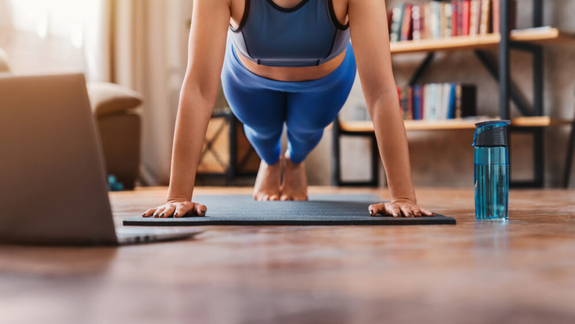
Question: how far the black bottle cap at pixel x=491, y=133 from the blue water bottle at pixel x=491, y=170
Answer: approx 0.06 m

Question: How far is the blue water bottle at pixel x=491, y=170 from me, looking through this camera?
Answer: Maybe 1.47 m.

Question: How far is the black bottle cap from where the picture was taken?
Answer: The camera is 1.46 m from the black bottle cap.

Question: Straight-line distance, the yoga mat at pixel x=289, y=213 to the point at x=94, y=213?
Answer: Roughly 0.54 m in a straight line.

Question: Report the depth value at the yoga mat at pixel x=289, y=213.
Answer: Roughly 1.64 m from the viewpoint.

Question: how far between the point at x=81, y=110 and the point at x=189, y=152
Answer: The distance is about 0.39 m.

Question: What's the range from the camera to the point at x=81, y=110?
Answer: Its depth is about 1.14 m.

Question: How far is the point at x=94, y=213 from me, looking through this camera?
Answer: 1.18 m, roughly.

